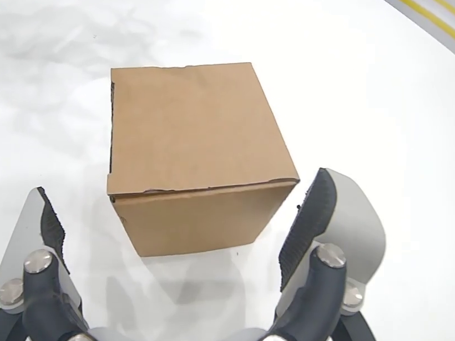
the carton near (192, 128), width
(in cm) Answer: 8.0cm
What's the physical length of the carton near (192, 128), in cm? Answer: 11.5cm
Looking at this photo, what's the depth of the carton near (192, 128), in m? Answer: 0.127m
